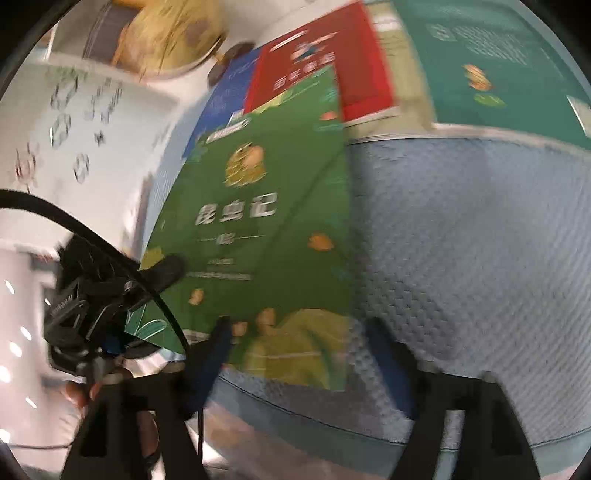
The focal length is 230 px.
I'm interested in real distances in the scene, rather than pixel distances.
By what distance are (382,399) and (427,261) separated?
0.283ft

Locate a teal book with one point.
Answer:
[491,66]

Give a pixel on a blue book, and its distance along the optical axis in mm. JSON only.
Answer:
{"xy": [225, 96], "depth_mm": 272}

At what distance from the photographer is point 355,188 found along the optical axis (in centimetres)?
14.0

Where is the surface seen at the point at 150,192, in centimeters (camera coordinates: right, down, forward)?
(-34.0, -15.4, 43.6)

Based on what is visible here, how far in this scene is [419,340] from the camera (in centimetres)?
10.7

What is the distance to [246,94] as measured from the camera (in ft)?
0.764

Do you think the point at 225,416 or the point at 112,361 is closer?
the point at 112,361

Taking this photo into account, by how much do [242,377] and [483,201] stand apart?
0.745ft

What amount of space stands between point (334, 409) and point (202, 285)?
0.126 m

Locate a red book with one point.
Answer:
(334,59)

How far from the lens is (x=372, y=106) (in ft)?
0.418

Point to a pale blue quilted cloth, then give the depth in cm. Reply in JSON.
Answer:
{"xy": [480, 240], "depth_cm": 9.2}

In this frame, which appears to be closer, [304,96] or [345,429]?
[345,429]

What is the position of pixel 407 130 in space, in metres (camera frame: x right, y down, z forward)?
(0.072, -0.083, 0.117)

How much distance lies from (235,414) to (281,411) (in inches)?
2.66

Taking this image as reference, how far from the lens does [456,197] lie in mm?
101

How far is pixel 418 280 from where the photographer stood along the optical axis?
0.367 feet

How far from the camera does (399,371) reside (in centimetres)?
7.5

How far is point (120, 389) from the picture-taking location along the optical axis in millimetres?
60

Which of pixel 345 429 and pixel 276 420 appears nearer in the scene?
pixel 345 429
